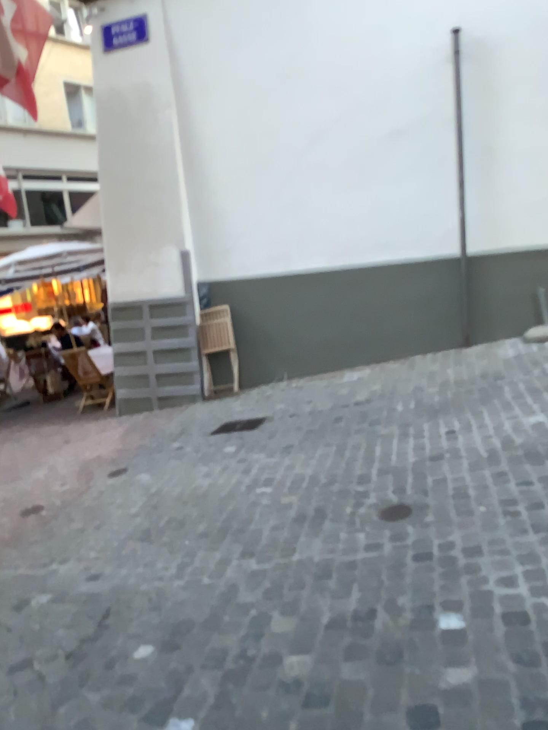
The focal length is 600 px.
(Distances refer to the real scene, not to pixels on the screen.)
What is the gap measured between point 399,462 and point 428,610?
1525 mm

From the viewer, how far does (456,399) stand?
4590 mm

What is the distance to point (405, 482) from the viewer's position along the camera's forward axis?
3.40m

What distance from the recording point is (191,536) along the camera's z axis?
3395 mm

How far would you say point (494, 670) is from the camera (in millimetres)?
1866

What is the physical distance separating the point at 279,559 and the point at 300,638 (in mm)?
642

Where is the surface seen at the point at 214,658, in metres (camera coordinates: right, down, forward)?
(-0.22, 1.13, 2.25)

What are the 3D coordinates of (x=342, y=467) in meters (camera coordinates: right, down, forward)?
(0.45, 0.72, 3.89)

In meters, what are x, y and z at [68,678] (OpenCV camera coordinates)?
(-0.78, 1.24, 2.32)

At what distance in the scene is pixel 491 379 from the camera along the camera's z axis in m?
4.80

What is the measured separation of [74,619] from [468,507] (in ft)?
6.34

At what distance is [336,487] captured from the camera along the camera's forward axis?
3.58m

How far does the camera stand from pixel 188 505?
3.88 meters

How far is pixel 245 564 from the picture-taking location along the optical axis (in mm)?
2910

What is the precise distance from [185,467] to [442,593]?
2.73m

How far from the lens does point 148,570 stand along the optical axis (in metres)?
3.11

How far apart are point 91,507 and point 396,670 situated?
288 cm
